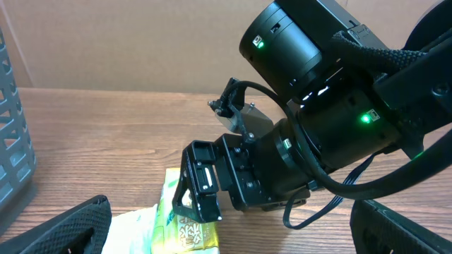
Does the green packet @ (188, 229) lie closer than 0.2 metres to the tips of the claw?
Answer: yes
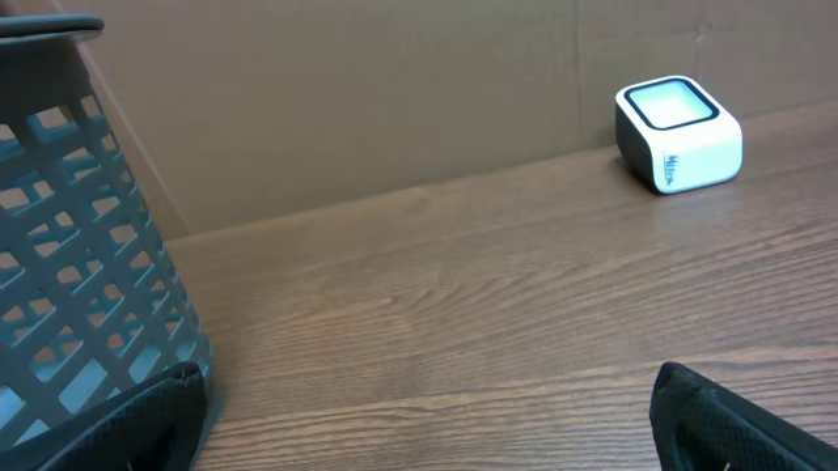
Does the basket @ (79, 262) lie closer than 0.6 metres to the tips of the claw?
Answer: yes
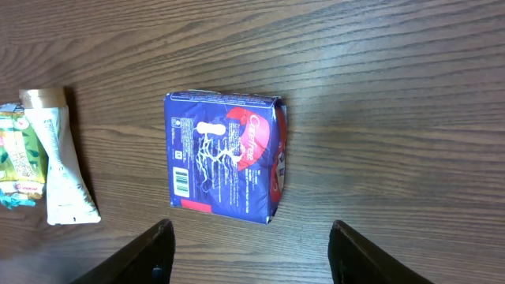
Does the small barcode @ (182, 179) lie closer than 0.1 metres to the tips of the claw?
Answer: no
